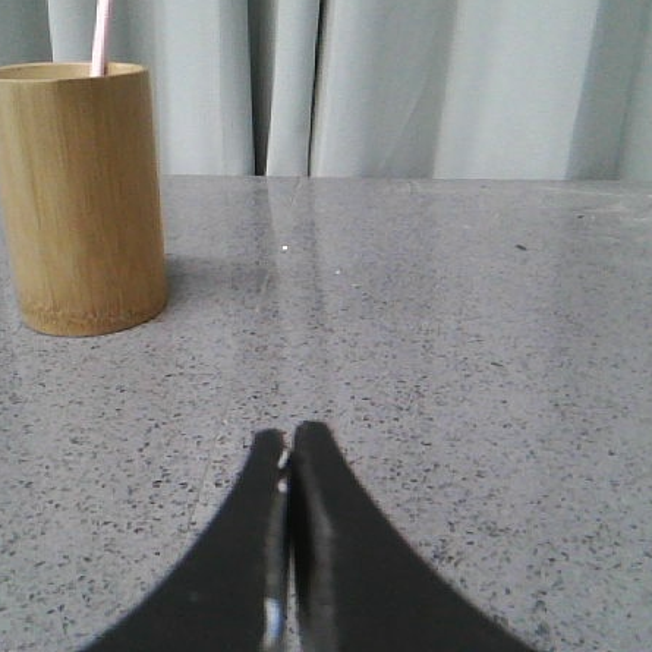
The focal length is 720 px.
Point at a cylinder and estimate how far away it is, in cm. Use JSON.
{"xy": [78, 197], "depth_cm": 34.0}
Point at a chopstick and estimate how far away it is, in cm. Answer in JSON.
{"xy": [101, 10], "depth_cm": 38.2}
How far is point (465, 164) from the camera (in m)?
0.692
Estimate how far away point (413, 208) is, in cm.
57.9
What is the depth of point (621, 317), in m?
0.388
